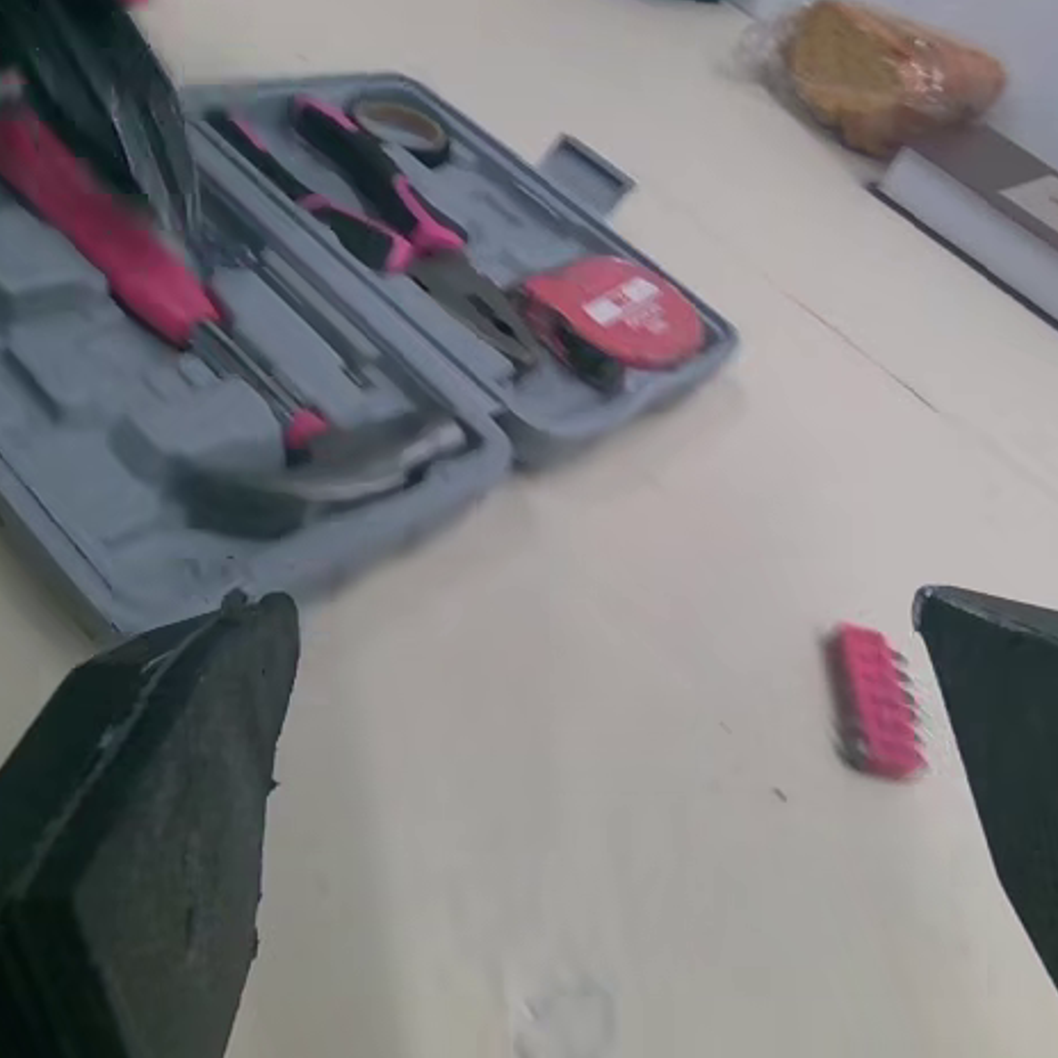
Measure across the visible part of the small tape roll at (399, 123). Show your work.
Physical size ≈ 4.5 cm
Opposite edges: (359, 101), (449, 150)
Size in pixels = √((449 - 359)² + (150 - 101)²) = 102 px
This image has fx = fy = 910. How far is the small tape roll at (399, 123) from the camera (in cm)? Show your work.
Distance = focal length · physical size / size in pixels = 910 · 4.5 / 102 = 40.1 cm
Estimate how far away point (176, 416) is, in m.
0.23
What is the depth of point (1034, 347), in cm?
54.0
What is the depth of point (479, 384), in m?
0.28
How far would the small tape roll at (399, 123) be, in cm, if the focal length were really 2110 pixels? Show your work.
Distance = focal length · physical size / size in pixels = 2110 · 4.5 / 102 = 93.1 cm
